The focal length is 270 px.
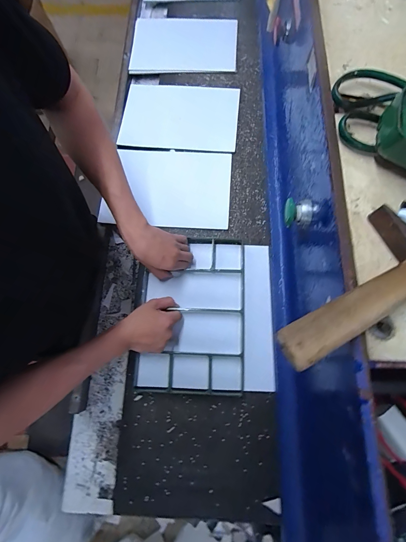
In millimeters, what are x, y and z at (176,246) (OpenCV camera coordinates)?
(-52, -51, 528)

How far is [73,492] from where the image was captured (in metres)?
0.54

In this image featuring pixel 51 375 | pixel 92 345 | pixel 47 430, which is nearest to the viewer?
pixel 51 375

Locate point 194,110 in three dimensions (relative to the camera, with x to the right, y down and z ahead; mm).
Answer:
(-22, -446, 717)

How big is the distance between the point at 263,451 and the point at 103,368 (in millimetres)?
346

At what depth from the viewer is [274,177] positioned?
1.617 feet

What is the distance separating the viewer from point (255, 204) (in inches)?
24.50

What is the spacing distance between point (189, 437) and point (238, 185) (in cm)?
53.2

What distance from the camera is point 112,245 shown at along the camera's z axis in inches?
25.01

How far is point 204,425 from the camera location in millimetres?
533

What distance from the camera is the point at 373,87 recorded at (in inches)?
12.05

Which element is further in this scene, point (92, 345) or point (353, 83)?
point (92, 345)

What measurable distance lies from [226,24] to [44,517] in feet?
5.99

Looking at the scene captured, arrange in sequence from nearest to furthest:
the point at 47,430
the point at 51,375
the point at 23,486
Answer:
the point at 51,375, the point at 23,486, the point at 47,430

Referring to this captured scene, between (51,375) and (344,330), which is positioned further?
(51,375)

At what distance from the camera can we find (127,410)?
55.0 centimetres

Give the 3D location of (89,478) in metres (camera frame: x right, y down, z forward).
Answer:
(-0.211, 0.386, 0.546)

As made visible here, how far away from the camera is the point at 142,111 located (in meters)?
0.73

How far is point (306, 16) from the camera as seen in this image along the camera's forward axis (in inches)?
14.32

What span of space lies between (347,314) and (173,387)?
403 mm

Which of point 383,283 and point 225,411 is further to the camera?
point 225,411

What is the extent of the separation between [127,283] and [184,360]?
0.689ft

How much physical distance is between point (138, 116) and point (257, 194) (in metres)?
0.42
